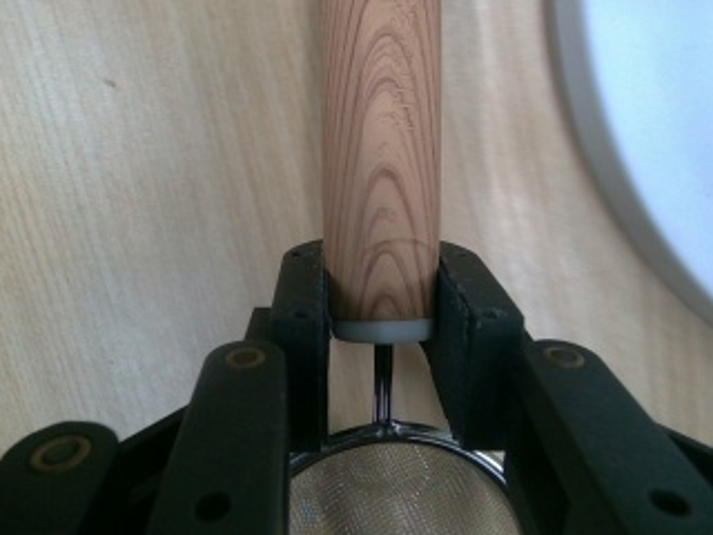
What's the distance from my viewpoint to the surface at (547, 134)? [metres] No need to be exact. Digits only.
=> 0.11
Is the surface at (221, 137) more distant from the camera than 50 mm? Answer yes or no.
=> yes
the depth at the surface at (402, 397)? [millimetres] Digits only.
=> 116
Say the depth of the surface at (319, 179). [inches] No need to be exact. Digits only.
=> 4
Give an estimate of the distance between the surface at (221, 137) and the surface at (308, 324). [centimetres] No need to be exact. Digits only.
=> 6
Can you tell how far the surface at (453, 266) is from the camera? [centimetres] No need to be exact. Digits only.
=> 9
